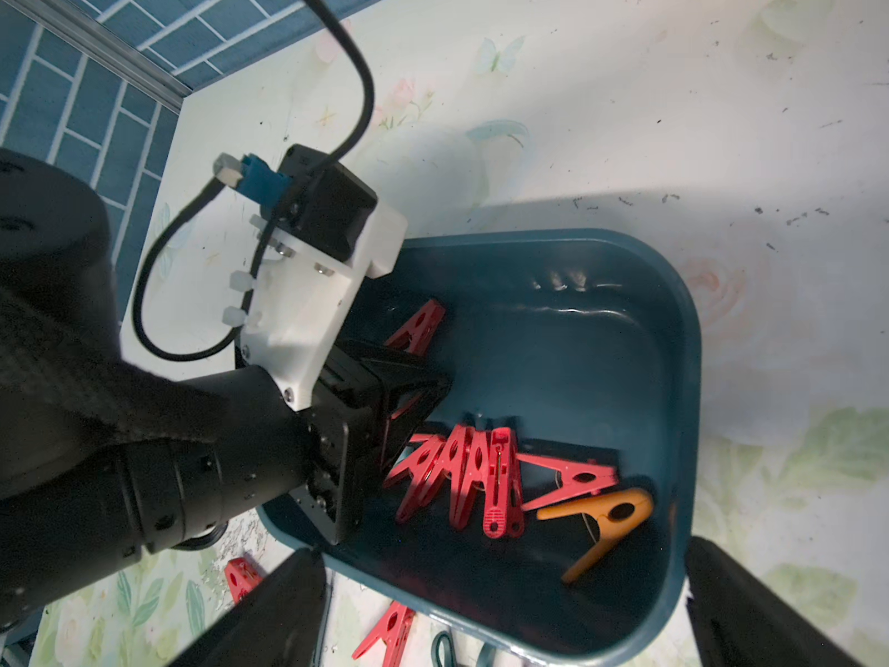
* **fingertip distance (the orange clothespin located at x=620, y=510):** 0.113 meters
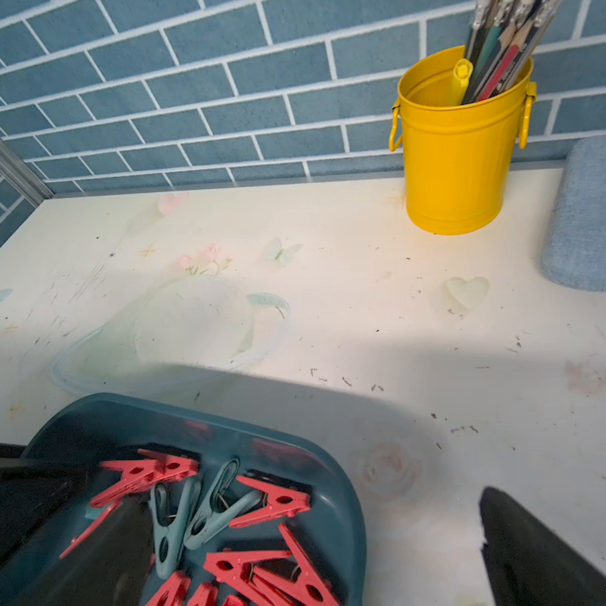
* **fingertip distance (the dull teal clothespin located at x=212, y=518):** 0.175 meters
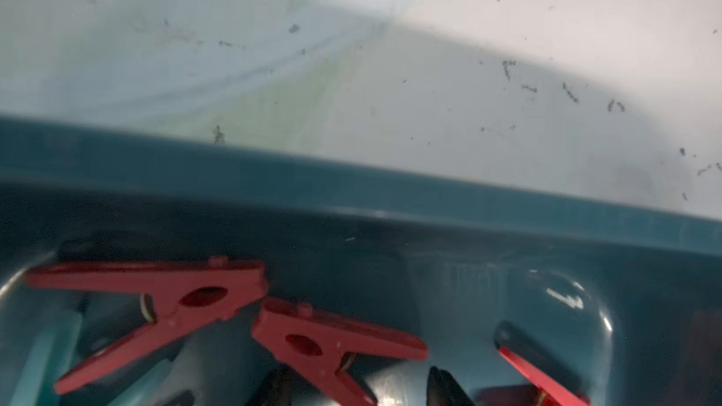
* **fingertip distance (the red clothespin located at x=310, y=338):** 0.022 meters
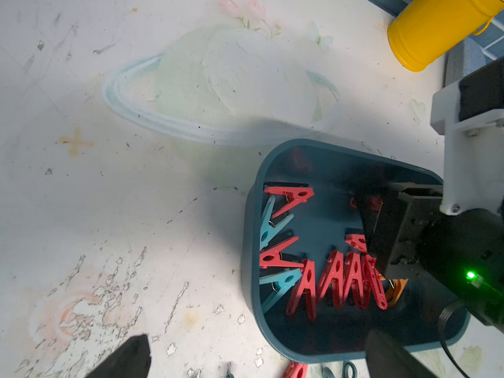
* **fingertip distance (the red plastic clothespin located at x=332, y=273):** 0.169 meters
